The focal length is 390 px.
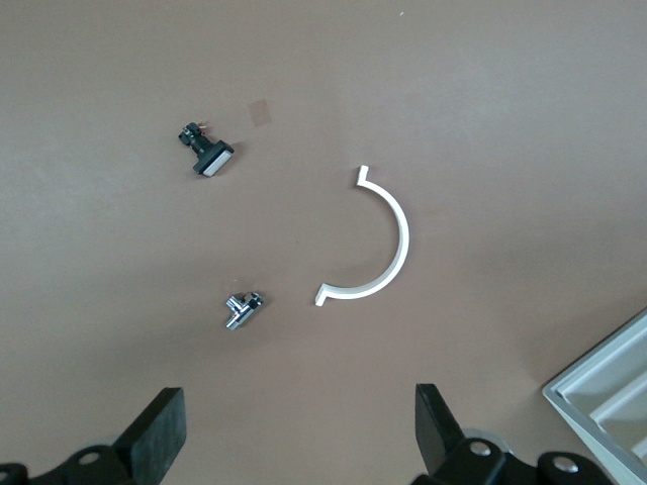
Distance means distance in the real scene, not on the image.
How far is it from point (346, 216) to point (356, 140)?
100 millimetres

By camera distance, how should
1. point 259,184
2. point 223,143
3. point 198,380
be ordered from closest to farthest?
1. point 223,143
2. point 259,184
3. point 198,380

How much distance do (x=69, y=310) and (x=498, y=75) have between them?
0.657m

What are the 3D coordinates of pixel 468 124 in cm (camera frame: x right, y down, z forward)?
(18.6, -16.0, 51.1)

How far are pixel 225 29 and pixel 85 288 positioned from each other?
1.280 ft

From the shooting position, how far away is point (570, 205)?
0.531 m

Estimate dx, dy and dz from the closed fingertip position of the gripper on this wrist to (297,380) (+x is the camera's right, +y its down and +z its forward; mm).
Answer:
(-31, 130, 399)

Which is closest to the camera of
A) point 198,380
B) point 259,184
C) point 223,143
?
point 223,143

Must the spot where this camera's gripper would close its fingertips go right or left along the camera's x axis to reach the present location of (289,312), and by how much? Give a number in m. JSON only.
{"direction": "left", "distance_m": 0.041}

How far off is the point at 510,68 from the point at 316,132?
0.262m

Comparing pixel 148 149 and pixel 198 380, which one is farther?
pixel 198 380

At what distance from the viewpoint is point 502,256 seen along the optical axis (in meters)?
0.541

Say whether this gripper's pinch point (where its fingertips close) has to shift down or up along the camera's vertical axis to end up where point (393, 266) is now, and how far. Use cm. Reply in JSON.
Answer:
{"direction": "up", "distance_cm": 3.6}

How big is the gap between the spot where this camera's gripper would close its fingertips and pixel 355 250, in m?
0.377

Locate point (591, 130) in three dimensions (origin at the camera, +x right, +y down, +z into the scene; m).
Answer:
(0.352, -0.154, 0.516)

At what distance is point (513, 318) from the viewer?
556mm

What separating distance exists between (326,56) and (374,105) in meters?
0.087

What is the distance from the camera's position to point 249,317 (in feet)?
1.793

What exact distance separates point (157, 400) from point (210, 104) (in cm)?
44.0

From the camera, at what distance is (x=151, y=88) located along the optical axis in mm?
493

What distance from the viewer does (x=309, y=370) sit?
56.2cm

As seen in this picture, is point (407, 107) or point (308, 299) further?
point (308, 299)

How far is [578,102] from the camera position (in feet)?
1.671

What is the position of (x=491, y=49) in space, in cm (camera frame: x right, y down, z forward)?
(21.1, -25.3, 49.6)

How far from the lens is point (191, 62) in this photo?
1.607 ft

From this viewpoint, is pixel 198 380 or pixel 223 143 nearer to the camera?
pixel 223 143

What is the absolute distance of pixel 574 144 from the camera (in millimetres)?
518
